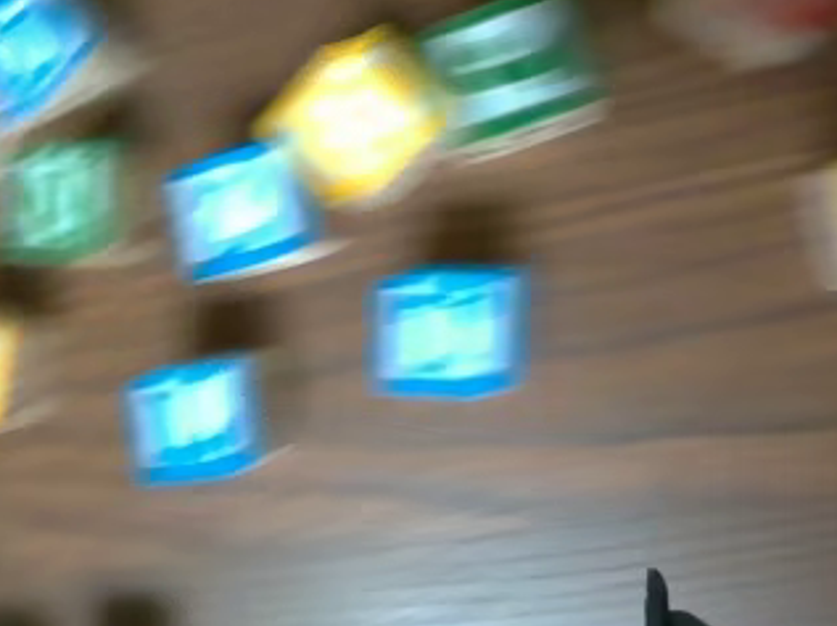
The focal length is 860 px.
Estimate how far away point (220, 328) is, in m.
0.261
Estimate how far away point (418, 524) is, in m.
0.253
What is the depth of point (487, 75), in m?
0.203
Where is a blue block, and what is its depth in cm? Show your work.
Position in the image: (447, 307)
Opposite edges: (450, 268), (450, 397)
Size in the image = 397 - 268 = 129 px
True size ~ 3.2 cm
Depth = focal length * true size / size in the image = 860 * 3.2 / 129 = 21.3 cm
